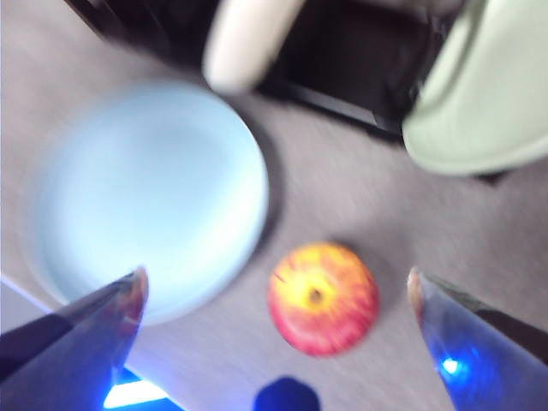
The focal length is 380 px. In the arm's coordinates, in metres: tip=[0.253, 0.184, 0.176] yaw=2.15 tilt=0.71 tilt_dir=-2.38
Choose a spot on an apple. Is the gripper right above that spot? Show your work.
Apple: pixel (324, 296)
Spot straight below the gripper: (305, 302)
Gap right in the picture ≈ 0.012 m
Gap up in the picture ≈ 0.003 m
Picture right, in the arm's axes = (cos(yaw), sin(yaw)) = (cos(2.15), sin(2.15)) = (-0.547, 0.837)
Picture up, in the arm's axes = (-sin(yaw), cos(yaw)) = (-0.837, -0.547)
Move = gap right × picture right + gap up × picture up = 0.012 × (-0.547, 0.837) + 0.003 × (-0.837, -0.547) = (-0.009, 0.008) m
New position = tip + move = (0.253, 0.184) + (-0.009, 0.008) = (0.244, 0.192) m
Distance to move = √((-0.009)² + 0.008²) = 0.012 m
Lined up (within 0.02 m)? 0.012 < 0.02, so yes
